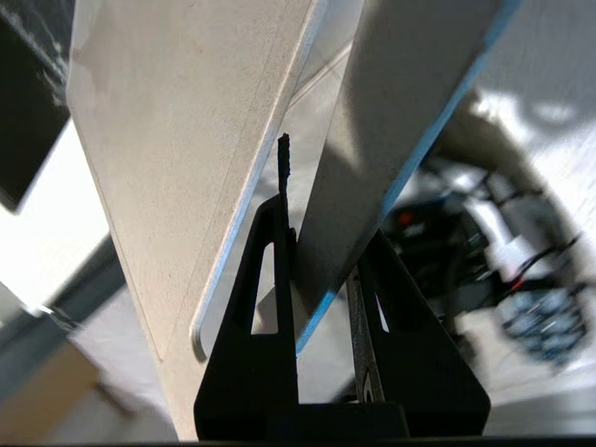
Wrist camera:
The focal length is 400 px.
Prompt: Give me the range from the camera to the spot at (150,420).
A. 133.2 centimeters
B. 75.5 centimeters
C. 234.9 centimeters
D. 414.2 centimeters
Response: C.

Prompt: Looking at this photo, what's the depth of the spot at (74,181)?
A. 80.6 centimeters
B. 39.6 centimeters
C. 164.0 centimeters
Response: B.

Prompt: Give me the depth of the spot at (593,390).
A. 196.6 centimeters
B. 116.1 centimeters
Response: B.

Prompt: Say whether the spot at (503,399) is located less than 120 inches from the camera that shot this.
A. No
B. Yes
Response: B.

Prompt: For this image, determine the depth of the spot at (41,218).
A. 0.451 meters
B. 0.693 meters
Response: A.

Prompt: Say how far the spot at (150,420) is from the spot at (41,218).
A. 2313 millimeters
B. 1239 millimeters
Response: A.

